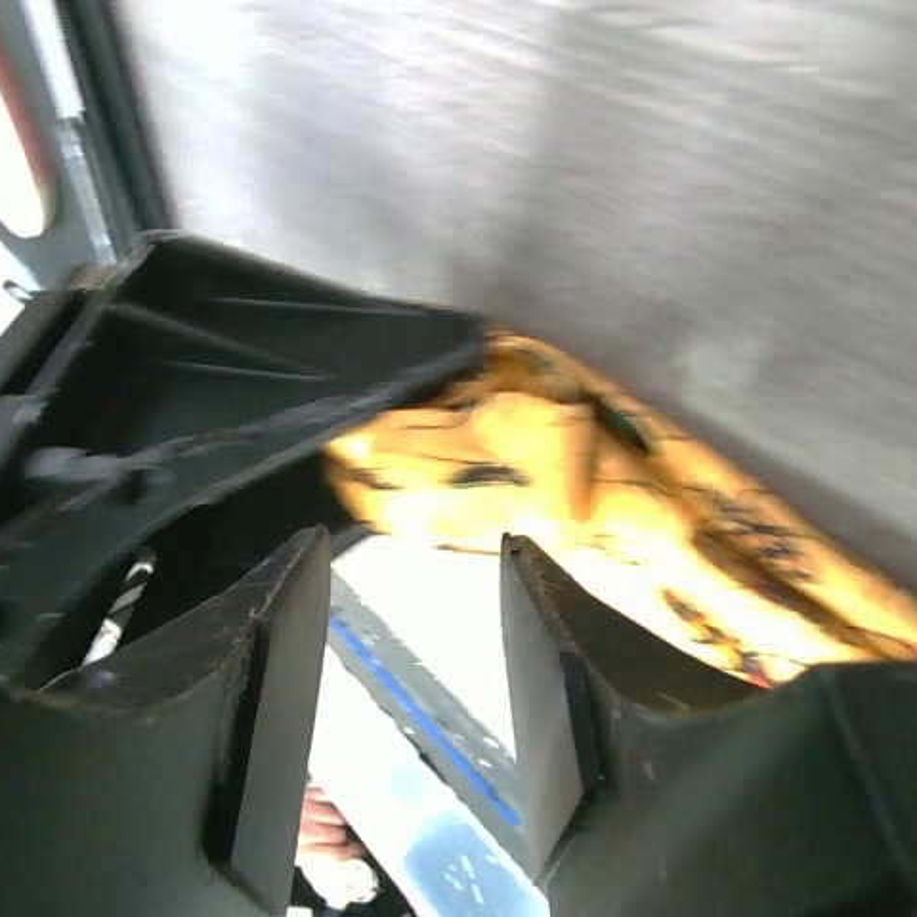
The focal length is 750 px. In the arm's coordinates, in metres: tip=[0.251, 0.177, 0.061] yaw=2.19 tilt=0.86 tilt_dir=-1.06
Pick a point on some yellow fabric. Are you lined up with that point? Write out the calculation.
Yellow fabric: pixel (539, 449)
Where the gripper would land, going straight down: (510, 481)
Offset right in the picture ~ 0.003 m
Offset up in the picture ~ 0.009 m
Picture right, in the arm's axes = (cos(yaw), sin(yaw)) = (cos(2.19), sin(2.19)) = (-0.580, 0.814)
Picture up, in the arm's axes = (-sin(yaw), cos(yaw)) = (-0.814, -0.580)
Move = offset right * picture right + offset up * picture up = 0.003 * (-0.580, 0.814) + 0.009 * (-0.814, -0.580) = (-0.009, -0.003) m
New position = tip + move = (0.251, 0.177) + (-0.009, -0.003) = (0.242, 0.174) m
Length of the move = sqrt((-0.009)**2 + (-0.003)**2) = 0.009 m
Lined up (within 0.02 m)? 0.009 < 0.02, so yes
